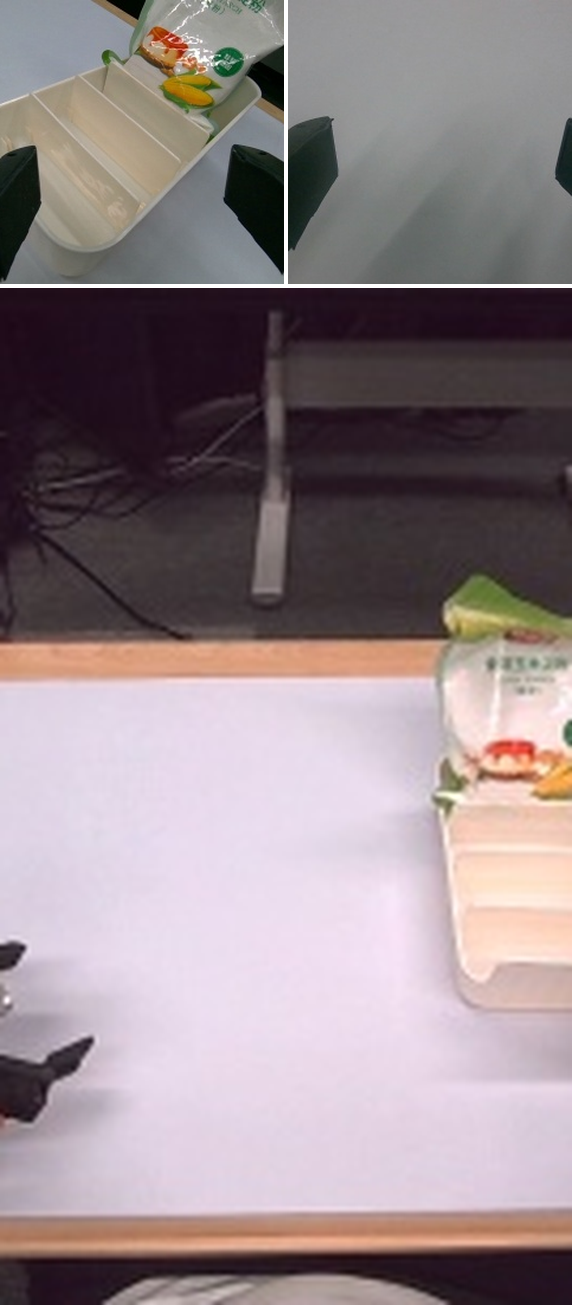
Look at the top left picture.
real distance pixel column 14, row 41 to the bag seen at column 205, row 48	26.1 cm
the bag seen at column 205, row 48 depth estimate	23.6 cm
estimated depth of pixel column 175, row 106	24.3 cm
